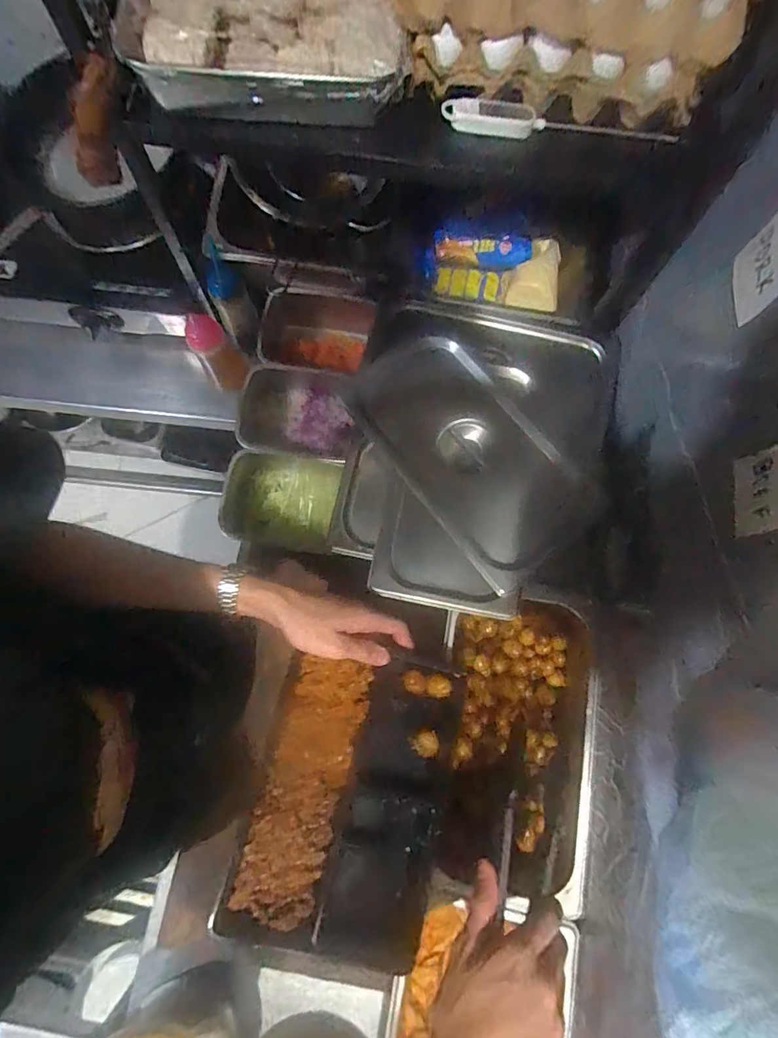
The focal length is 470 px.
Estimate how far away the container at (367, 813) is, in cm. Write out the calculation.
Endpoints: (406, 668), (340, 963)
Physical size ≈ 29.5 cm
Apparent size = √((406 − 340)² + (963 − 668)²) = 302 px
Depth = focal length × physical size ÷ apparent size = 470 × 29.5 ÷ 302 = 45.9 cm
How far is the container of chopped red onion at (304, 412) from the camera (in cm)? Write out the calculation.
Endpoints: (235, 432), (358, 432)
Physical size ≈ 18.2 cm
Apparent size = 358 − 235 = 123 px
Depth = focal length × physical size ÷ apparent size = 470 × 18.2 ÷ 123 = 69.5 cm
